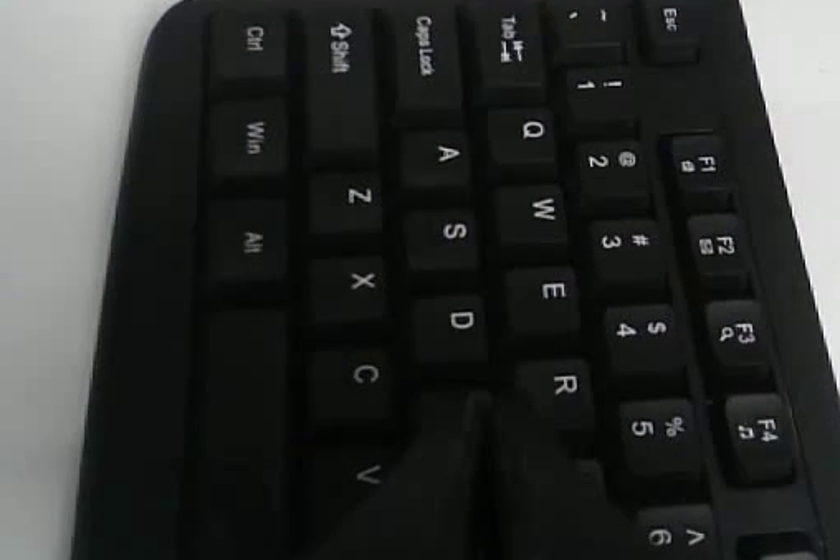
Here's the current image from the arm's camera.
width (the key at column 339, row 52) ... 0.6 inches
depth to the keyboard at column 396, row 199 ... 6.6 inches
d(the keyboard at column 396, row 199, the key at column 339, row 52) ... 1.5 inches
